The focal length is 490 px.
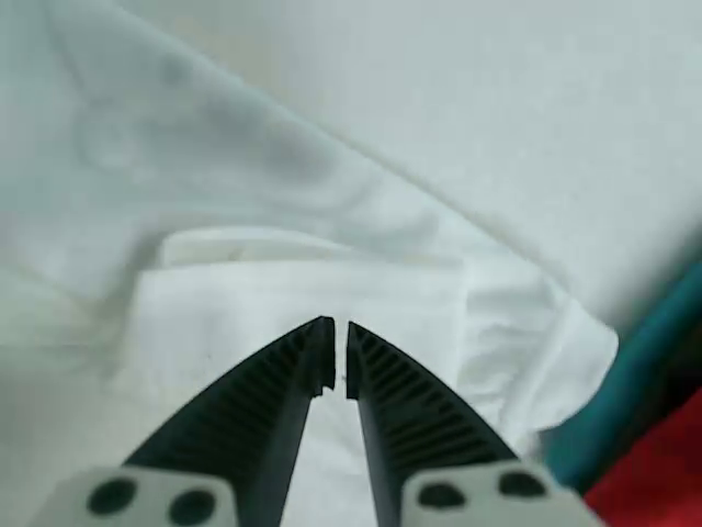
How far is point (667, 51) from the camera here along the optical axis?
0.629 ft

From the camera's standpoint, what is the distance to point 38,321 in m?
0.186

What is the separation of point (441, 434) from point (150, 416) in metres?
0.145

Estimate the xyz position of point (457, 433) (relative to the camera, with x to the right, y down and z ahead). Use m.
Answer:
(0.018, 0.031, 0.091)

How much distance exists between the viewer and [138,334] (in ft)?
0.617

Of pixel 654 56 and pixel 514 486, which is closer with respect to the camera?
pixel 514 486

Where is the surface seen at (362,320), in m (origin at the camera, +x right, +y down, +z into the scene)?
(0.000, 0.022, 0.196)

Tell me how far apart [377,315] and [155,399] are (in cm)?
9.2

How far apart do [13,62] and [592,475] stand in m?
0.257

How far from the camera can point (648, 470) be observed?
16.3cm

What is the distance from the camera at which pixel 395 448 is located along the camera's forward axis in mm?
87

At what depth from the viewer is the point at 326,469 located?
20.3 centimetres

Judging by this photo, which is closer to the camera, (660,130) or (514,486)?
(514,486)

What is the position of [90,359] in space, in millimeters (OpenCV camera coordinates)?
(-103, 36, 189)

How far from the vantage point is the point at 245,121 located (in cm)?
18.2

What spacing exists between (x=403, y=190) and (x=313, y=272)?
1.85 inches

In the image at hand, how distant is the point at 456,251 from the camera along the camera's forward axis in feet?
0.639

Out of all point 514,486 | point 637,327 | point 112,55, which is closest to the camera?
point 514,486

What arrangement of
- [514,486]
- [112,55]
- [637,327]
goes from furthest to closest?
[637,327], [112,55], [514,486]

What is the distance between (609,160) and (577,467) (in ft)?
0.390

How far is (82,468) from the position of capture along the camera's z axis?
0.639ft

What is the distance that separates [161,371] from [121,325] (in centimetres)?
2.3

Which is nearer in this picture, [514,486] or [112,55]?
[514,486]
